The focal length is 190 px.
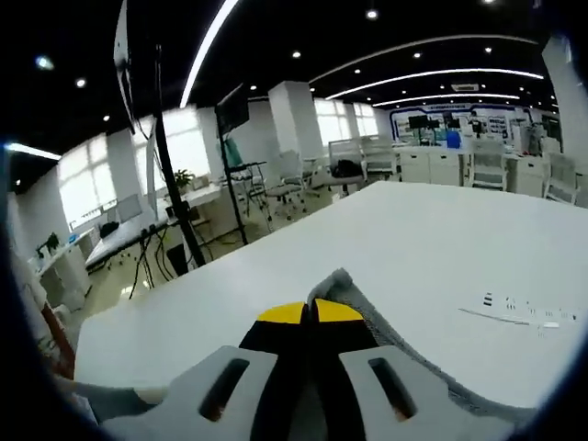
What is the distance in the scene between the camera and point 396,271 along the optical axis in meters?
0.274

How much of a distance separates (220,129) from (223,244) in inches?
61.54

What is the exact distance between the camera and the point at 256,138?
460.1cm

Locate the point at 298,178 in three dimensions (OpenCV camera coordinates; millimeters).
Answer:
(-81, -573, 3141)

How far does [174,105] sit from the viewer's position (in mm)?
3218

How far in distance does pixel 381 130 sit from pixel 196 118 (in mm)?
5538

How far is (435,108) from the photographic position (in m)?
4.512

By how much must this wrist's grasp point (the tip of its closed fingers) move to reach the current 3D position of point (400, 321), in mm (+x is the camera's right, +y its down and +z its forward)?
(104, 73, 57)

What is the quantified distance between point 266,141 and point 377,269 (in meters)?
5.009

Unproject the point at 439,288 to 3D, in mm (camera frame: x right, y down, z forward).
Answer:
(192, 106, 209)

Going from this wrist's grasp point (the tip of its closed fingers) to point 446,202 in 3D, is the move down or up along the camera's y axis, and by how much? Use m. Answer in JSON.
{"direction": "up", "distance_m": 0.089}

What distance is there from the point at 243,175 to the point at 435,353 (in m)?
2.216

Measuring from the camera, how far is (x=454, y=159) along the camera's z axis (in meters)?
1.696

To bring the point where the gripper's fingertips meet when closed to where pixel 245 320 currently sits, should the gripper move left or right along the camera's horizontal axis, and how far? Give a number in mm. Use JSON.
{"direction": "left", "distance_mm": 90}

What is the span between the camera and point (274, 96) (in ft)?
13.089

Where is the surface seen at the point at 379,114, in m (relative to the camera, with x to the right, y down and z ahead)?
(2.597, -3.363, 5.592)

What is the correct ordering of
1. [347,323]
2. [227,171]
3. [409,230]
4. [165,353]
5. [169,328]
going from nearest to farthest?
[347,323], [165,353], [169,328], [409,230], [227,171]

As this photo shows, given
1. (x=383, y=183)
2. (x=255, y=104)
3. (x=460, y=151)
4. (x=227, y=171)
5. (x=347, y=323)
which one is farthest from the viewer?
(x=255, y=104)

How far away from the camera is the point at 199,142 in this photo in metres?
3.905

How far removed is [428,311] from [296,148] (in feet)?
13.633

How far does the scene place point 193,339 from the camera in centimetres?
19.2

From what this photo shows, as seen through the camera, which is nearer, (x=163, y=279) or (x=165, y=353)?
(x=165, y=353)

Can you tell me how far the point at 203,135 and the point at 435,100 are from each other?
23.004ft

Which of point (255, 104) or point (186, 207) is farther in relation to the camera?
point (255, 104)

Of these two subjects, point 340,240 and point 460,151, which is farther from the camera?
point 460,151

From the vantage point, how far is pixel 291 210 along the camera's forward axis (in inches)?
127.00

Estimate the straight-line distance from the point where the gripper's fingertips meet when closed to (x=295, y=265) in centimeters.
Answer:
22.7
